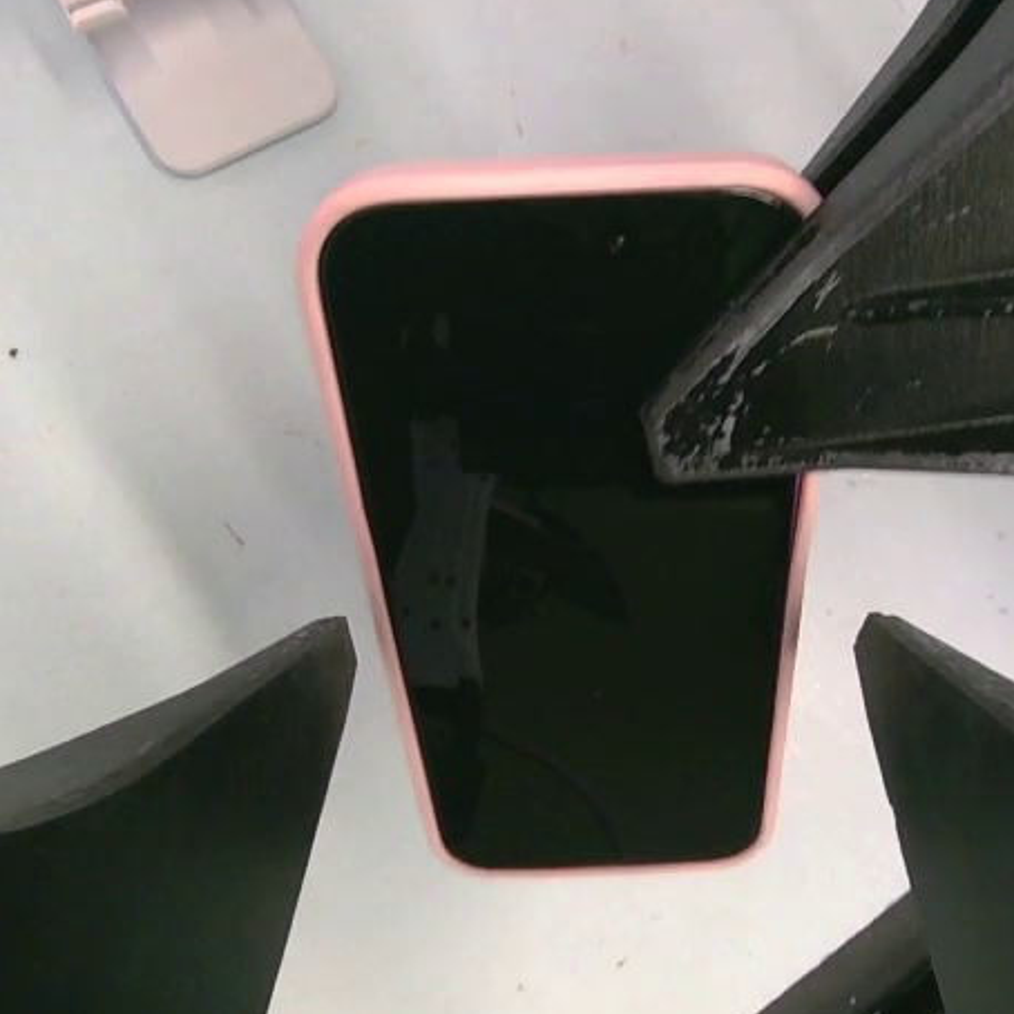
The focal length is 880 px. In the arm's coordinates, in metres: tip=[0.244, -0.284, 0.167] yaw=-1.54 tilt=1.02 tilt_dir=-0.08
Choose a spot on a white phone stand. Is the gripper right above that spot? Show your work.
White phone stand: at (215, 72)
Going straight down, the gripper lands at: (591, 620)
Gap right in the image: about -0.111 m
Gap up in the image: about 0.192 m
Image right, in the arm's axes = (cos(yaw), sin(yaw)) = (cos(-1.54), sin(-1.54)) = (0.031, -1.000)
Image up, in the arm's axes = (-sin(yaw), cos(yaw)) = (1.000, 0.031)
Move = gap right * image right + gap up * image up = -0.111 * (0.031, -1.000) + 0.192 * (1.000, 0.031) = (0.189, 0.117) m
Goal = tip + move = (0.244, -0.284) + (0.189, 0.117) = (0.433, -0.167) m
Length of the move = sqrt(0.189^2 + 0.117^2) = 0.222 m
Lined up (within 0.02 m)? 0.222 >= 0.02, so no
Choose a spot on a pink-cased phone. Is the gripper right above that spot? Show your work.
Pink-cased phone: at (438, 184)
Going straight down, the gripper lands at: (591, 620)
Gap right in the image: about -0.028 m
Gap up in the image: about 0.058 m
Image right, in the arm's axes = (cos(yaw), sin(yaw)) = (cos(-1.54), sin(-1.54)) = (0.031, -1.000)
Image up, in the arm's axes = (-sin(yaw), cos(yaw)) = (1.000, 0.031)
Move = gap right * image right + gap up * image up = -0.028 * (0.031, -1.000) + 0.058 * (1.000, 0.031) = (0.057, 0.030) m
Goal = tip + move = (0.244, -0.284) + (0.057, 0.030) = (0.301, -0.254) m
Length of the move = sqrt(0.057^2 + 0.030^2) = 0.064 m
Lined up (within 0.02 m)? 0.064 >= 0.02, so no
